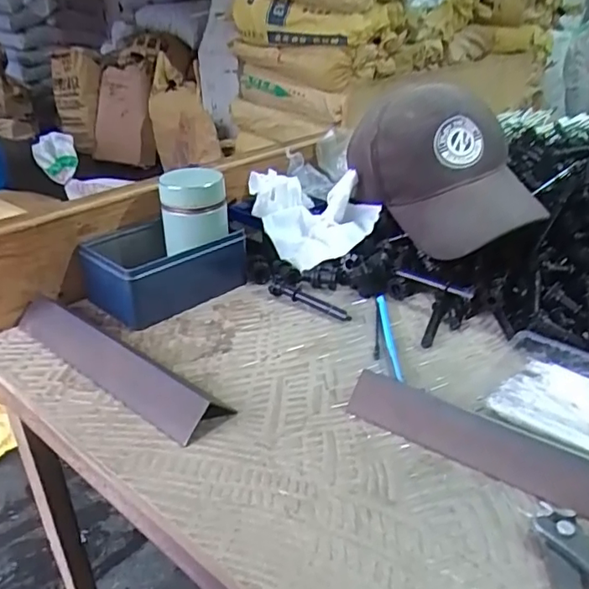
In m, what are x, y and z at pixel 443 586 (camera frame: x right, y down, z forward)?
(0.080, 0.157, 0.307)

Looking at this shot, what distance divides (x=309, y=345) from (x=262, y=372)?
5.8cm

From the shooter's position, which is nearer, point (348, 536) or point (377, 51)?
point (348, 536)

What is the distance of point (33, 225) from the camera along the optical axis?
0.532m

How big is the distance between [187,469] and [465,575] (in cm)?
18.2

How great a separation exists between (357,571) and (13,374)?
325mm

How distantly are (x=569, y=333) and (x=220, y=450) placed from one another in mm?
308

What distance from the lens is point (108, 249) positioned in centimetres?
60.2

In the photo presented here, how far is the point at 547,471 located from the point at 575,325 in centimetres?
17.5

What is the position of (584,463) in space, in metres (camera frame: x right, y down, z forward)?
(0.182, 0.106, 0.359)

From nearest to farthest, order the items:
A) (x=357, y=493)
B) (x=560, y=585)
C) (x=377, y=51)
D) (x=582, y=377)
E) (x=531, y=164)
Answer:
(x=560, y=585)
(x=357, y=493)
(x=582, y=377)
(x=531, y=164)
(x=377, y=51)

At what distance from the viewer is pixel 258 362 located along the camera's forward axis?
0.490 m

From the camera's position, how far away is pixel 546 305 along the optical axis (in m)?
0.520

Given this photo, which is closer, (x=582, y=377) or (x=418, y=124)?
(x=582, y=377)

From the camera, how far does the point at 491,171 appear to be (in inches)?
23.70

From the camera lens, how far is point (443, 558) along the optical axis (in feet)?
1.056

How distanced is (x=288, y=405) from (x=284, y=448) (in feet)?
0.148

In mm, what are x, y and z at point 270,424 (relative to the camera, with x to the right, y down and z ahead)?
(-18, 96, 422)

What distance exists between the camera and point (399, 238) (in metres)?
0.642

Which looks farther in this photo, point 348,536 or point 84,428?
point 84,428

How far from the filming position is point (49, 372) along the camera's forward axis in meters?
0.480

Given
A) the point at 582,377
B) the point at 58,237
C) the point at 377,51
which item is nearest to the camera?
the point at 582,377

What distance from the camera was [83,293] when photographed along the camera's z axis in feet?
1.969
